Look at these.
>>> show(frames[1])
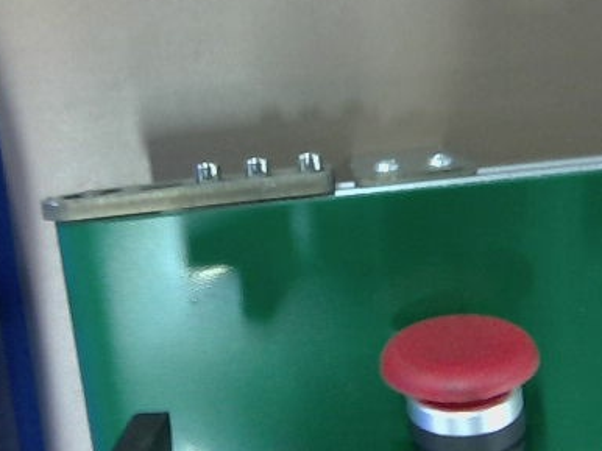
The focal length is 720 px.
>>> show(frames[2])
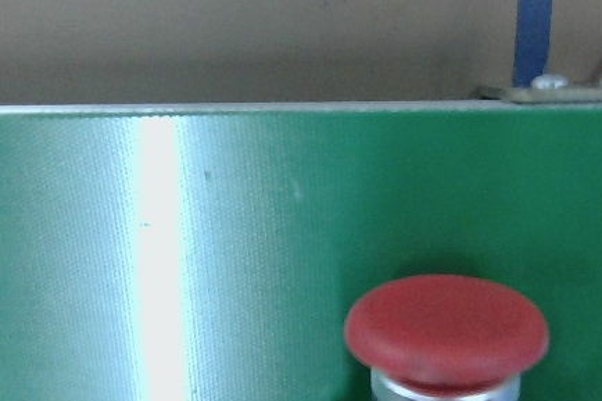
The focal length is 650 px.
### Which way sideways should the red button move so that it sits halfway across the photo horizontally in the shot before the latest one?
left

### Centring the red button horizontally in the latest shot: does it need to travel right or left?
left

